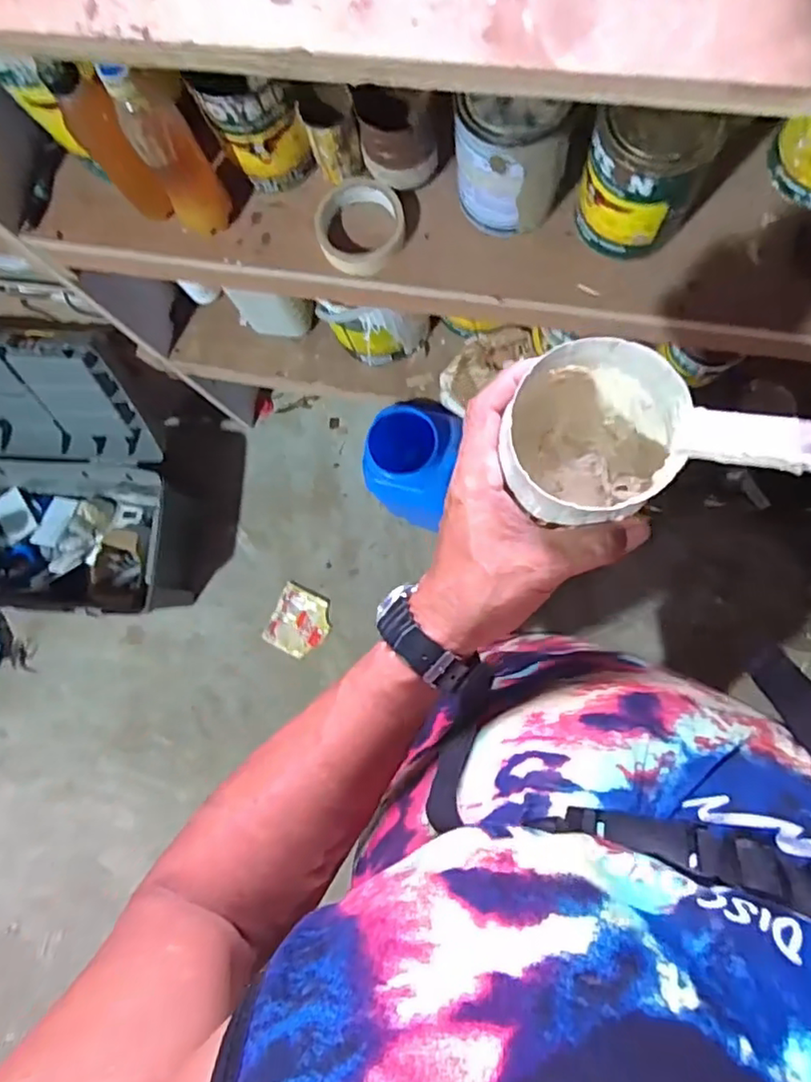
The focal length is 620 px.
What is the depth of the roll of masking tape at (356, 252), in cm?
65.4
